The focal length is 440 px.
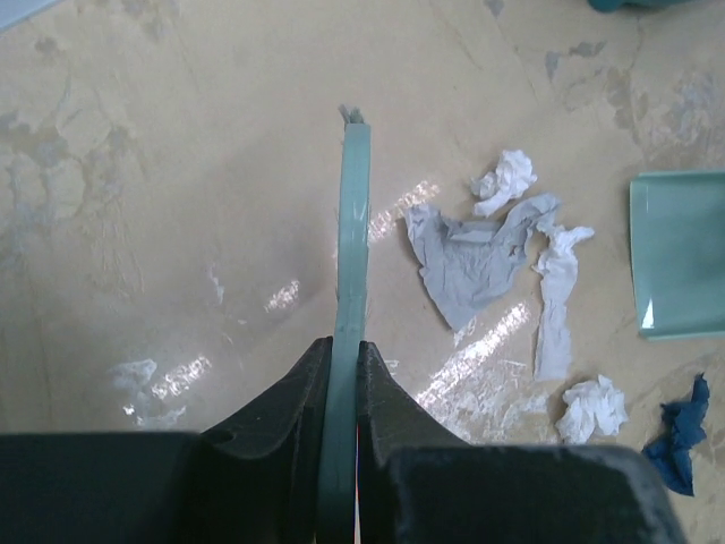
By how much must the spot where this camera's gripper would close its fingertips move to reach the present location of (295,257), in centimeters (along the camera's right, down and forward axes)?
(-4.7, -3.8, 18.0)

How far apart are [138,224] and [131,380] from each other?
4.23 inches

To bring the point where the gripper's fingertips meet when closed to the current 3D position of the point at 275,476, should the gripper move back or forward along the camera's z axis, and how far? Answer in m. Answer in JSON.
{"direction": "back", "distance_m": 0.090}

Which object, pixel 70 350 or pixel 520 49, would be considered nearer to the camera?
pixel 70 350

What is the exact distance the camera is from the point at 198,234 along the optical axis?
316 mm

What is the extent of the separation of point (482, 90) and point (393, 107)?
81 millimetres

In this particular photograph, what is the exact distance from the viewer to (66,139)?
1.002ft

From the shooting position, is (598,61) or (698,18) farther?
(698,18)

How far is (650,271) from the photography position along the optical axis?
1.268 feet

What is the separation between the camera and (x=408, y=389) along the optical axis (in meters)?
0.334

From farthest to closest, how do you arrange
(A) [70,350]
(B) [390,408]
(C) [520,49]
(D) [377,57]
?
(C) [520,49] > (D) [377,57] > (A) [70,350] > (B) [390,408]

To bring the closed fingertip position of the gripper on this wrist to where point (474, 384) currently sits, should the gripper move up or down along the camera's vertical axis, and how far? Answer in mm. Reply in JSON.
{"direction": "down", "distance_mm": 61}

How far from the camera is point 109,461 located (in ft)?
0.105

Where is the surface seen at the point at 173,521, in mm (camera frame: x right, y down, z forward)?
(-16, 20, 35)

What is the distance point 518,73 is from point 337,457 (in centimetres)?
37.9

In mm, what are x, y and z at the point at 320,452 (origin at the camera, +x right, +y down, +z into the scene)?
(-12, 42, 104)

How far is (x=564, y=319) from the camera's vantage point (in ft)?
1.197

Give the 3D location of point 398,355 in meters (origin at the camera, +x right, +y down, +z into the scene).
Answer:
(0.022, 0.060, 0.335)

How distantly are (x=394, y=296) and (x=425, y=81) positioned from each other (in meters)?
0.180

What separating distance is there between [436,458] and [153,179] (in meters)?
0.334

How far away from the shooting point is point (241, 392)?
311 mm

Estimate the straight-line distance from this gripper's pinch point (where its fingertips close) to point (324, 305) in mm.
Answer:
182

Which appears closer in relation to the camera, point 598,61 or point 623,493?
point 623,493

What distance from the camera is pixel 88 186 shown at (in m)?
0.305

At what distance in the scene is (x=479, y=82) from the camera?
373 mm

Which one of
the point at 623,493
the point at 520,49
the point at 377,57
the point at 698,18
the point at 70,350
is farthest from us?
the point at 698,18

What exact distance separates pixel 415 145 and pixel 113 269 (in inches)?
9.52
